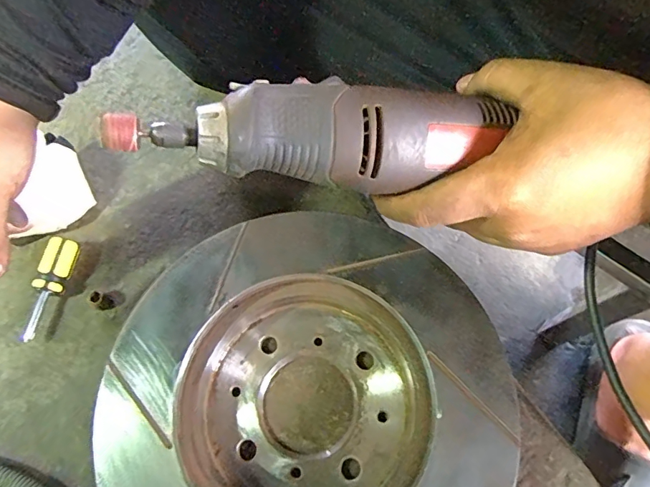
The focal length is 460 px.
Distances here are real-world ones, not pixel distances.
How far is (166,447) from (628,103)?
0.30 metres

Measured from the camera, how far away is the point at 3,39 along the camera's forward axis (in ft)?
0.76

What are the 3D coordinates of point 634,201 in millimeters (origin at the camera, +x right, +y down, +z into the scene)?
(131, -18, 194)

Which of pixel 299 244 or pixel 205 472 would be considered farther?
pixel 299 244

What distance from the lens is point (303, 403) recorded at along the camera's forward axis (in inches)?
12.76

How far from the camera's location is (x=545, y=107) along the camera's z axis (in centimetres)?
19.7

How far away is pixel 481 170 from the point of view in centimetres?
20.2

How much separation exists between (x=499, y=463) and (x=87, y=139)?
16.44 inches

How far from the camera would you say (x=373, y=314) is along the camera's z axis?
313mm

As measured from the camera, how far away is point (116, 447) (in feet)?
0.92

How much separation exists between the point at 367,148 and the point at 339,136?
0.044ft

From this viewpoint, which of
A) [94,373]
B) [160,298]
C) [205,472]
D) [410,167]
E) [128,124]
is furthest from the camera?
[94,373]

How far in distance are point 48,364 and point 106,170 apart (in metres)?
0.17

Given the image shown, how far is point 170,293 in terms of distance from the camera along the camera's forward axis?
0.31 metres

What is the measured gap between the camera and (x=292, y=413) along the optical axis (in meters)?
0.32

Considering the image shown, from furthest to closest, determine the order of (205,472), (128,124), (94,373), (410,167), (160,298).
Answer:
(94,373), (160,298), (205,472), (410,167), (128,124)

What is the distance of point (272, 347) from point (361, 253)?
0.10 meters

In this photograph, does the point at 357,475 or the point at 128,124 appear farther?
the point at 357,475

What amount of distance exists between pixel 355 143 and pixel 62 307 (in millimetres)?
289

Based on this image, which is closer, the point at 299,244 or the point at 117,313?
the point at 299,244

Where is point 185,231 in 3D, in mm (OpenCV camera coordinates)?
(-117, -10, 383)

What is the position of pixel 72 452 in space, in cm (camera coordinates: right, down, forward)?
(-18.1, 15.0, 32.7)

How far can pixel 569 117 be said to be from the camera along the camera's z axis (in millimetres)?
190
